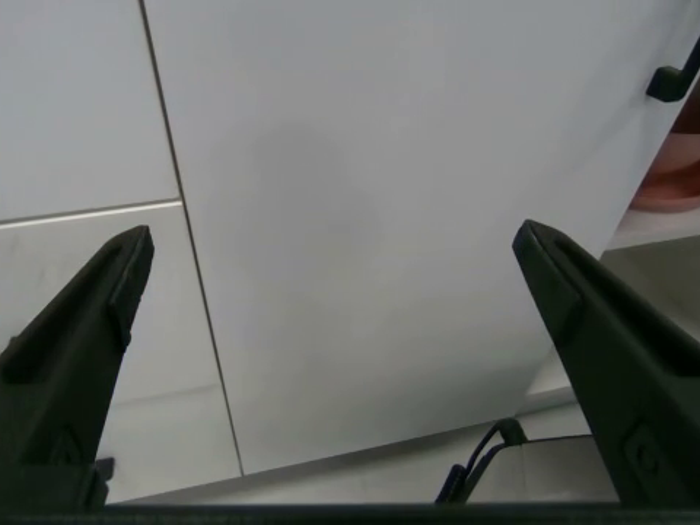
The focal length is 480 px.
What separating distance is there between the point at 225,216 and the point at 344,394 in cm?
26.0

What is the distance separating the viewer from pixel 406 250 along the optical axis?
1.265 ft

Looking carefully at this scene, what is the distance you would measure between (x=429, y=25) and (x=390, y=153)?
79 mm

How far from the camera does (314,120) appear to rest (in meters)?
0.292

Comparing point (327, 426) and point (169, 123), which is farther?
point (327, 426)

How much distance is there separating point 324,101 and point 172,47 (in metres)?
0.089

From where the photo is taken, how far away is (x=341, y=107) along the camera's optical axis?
0.291m

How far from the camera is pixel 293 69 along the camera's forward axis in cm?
26.9

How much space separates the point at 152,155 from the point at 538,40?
0.791 ft

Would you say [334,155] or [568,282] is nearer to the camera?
[568,282]

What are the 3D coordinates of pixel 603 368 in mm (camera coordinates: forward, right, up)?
(100, 50, -21)

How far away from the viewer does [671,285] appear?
83.7 centimetres

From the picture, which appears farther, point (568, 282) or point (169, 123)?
point (169, 123)

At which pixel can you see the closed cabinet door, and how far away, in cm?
[393, 219], 36.1 cm

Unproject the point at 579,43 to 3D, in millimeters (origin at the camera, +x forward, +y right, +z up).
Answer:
(310, 140, 134)

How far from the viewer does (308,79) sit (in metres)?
0.275

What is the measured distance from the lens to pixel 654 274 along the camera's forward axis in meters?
0.849

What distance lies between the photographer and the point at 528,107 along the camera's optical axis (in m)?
0.330
